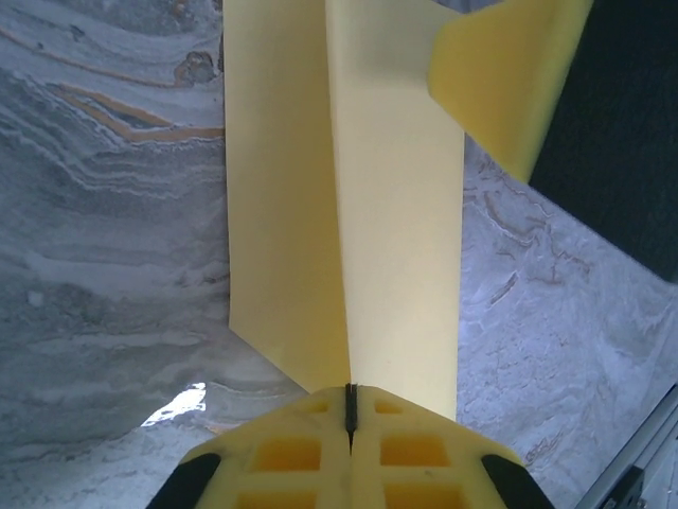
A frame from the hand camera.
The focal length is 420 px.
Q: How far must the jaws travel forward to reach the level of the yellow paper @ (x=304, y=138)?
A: It's 29mm.
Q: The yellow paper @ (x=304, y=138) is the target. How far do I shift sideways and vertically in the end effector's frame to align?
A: You'd move 11mm to the left and 55mm up.
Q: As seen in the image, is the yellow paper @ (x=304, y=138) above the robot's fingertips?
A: Yes.
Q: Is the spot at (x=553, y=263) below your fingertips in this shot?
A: No.
